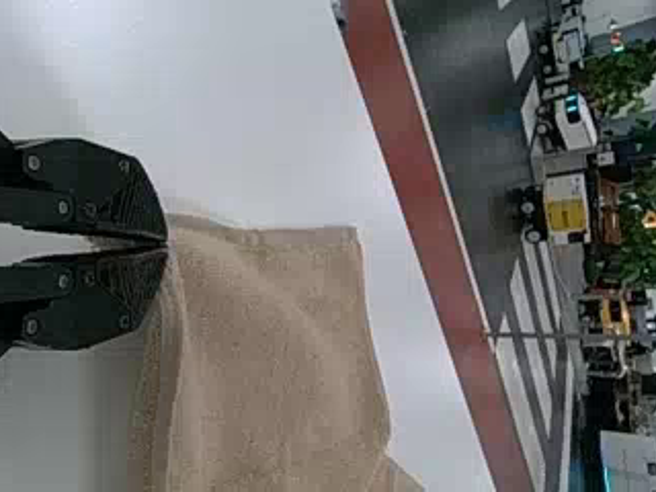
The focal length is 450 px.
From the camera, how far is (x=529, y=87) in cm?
696.7

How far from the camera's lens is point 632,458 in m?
6.974

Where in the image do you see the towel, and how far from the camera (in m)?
(269,347), 0.338 m

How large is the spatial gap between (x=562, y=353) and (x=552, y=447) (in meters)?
1.701

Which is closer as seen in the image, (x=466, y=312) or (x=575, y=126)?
(x=466, y=312)

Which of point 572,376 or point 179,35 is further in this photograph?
point 572,376

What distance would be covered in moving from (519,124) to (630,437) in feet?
17.109

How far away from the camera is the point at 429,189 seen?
9.691 feet

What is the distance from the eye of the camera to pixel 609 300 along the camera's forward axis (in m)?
7.370

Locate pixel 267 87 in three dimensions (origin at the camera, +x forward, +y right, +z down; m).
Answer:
(0.378, -0.052, -0.136)

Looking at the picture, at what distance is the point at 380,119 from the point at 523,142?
431.3 centimetres

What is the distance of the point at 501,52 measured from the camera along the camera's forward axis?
545.2 centimetres

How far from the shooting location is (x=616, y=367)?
7654mm

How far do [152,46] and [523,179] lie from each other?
6078 millimetres

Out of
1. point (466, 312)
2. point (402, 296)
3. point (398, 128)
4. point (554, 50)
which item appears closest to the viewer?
point (402, 296)

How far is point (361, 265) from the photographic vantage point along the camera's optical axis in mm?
478

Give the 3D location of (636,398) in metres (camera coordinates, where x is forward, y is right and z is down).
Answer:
(8.113, 5.573, 2.764)

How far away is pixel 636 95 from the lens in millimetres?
7791
